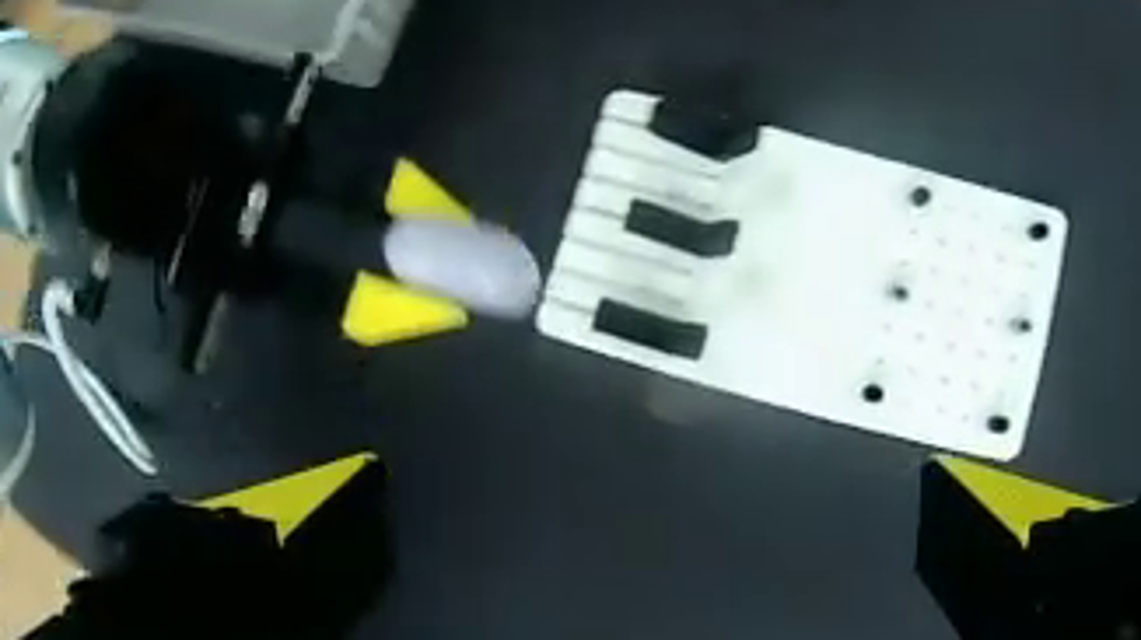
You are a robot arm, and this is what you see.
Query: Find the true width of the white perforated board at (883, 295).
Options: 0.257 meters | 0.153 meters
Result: 0.153 meters
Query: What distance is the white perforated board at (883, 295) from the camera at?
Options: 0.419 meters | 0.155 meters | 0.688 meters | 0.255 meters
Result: 0.419 meters
